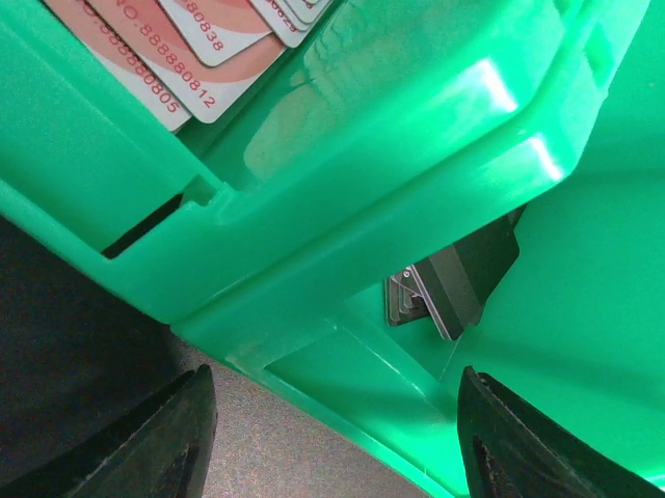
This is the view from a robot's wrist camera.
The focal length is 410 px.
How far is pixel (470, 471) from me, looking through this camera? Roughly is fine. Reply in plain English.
The depth at pixel (470, 471) is 0.08 m.
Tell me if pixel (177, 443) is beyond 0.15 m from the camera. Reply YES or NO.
NO
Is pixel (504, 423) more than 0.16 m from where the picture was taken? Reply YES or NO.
NO
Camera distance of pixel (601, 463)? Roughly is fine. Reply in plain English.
Along the camera's viewing axis, pixel (601, 463) is 0.05 m out.
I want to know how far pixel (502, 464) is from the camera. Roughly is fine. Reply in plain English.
The distance between the lens and pixel (502, 464) is 0.07 m.
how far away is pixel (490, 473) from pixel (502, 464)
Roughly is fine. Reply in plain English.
Between pixel (502, 464) and pixel (490, 473), the distance is 0.01 m.
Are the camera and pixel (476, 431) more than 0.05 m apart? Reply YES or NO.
YES
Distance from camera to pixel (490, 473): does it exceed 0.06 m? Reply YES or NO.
YES
